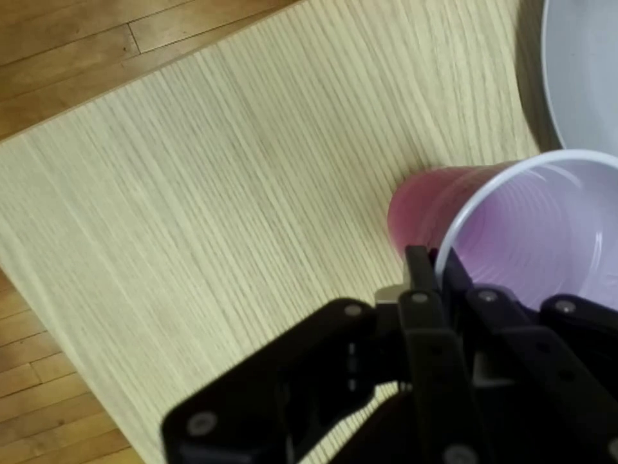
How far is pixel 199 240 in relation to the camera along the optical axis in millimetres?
286

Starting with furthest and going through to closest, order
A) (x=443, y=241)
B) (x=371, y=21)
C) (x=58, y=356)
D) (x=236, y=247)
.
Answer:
(x=58, y=356), (x=236, y=247), (x=371, y=21), (x=443, y=241)

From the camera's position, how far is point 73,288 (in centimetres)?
29.4

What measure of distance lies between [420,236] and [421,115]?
0.361 feet

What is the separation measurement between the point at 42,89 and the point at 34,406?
774 millimetres

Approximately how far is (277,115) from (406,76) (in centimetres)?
7.5

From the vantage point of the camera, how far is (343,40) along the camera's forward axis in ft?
0.834

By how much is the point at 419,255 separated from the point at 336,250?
0.134 m

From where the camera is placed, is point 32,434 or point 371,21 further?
point 32,434

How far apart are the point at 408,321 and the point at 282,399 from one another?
0.037 metres

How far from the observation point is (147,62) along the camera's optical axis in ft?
3.232

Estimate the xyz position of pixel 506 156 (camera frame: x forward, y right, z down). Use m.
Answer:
(0.273, 0.117, -0.045)

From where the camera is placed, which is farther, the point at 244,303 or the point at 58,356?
the point at 58,356

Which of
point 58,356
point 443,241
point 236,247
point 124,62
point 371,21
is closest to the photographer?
point 443,241

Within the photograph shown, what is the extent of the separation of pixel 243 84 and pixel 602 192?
0.184 m

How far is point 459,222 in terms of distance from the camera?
14.3cm

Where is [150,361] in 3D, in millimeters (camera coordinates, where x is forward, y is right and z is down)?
(309, -101, 83)

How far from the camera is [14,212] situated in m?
0.279

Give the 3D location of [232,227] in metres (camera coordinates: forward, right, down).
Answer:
(0.284, -0.045, -0.002)

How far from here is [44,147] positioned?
26.9 cm

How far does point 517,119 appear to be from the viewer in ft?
0.874

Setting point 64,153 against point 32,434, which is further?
point 32,434

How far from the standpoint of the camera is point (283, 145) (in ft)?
0.885
